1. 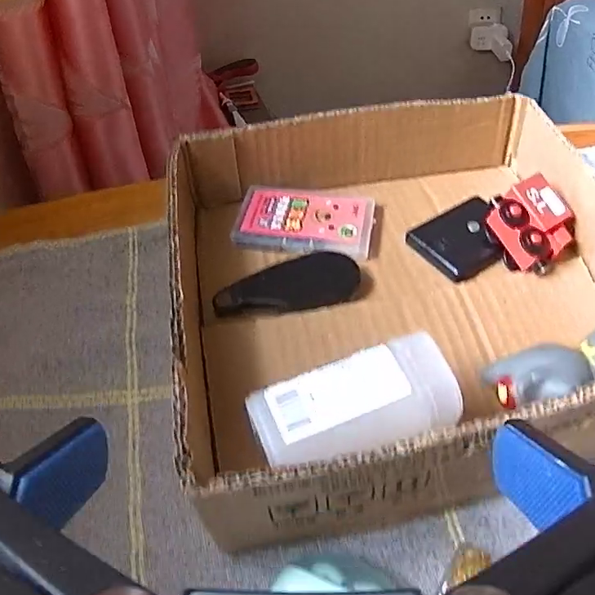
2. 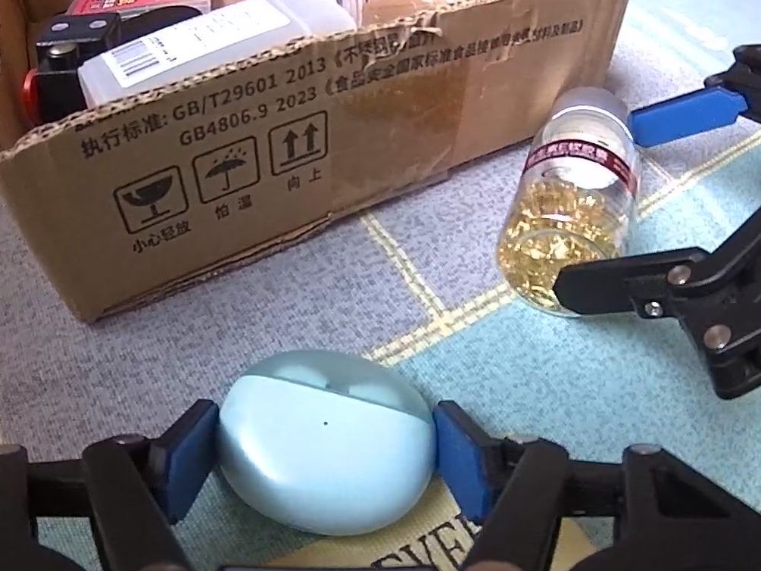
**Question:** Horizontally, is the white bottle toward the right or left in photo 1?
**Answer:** Right

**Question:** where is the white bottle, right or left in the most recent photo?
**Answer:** Left

